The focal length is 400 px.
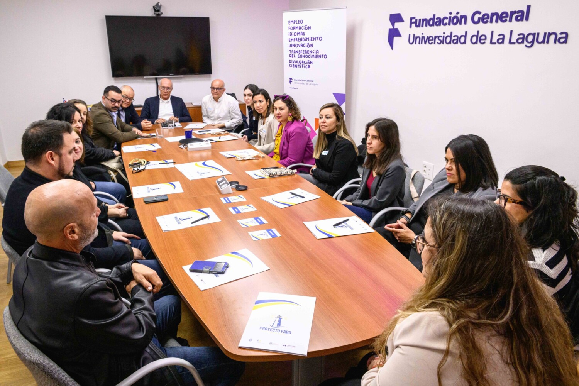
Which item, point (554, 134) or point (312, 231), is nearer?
point (312, 231)

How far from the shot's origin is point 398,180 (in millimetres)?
2971

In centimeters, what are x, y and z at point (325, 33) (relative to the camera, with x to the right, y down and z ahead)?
(49, -220, 545)

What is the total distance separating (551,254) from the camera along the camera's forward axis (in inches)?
66.6

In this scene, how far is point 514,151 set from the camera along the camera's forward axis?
333 centimetres

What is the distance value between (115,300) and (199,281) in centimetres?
45

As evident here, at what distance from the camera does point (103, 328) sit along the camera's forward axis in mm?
1290

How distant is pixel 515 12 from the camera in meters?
3.16

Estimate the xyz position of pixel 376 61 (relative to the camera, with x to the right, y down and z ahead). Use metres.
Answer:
(1.09, -1.65, 4.96)

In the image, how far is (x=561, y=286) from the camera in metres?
1.70

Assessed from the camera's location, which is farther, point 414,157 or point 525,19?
point 414,157

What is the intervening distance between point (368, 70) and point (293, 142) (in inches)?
71.1

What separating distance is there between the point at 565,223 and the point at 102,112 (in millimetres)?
4424

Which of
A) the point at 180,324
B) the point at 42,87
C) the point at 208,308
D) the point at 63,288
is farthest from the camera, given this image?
the point at 42,87

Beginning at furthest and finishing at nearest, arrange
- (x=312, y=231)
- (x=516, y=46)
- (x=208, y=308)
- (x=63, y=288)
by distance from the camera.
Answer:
(x=516, y=46), (x=312, y=231), (x=208, y=308), (x=63, y=288)

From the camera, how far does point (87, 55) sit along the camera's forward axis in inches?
252

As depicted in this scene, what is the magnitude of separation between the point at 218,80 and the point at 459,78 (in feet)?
11.5

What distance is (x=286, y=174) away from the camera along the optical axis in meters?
3.31

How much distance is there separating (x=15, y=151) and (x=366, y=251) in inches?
258

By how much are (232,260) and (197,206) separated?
0.81 m

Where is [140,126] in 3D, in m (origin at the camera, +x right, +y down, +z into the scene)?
(-2.04, -0.91, 5.39)

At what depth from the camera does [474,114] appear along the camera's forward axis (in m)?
3.65

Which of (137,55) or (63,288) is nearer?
(63,288)
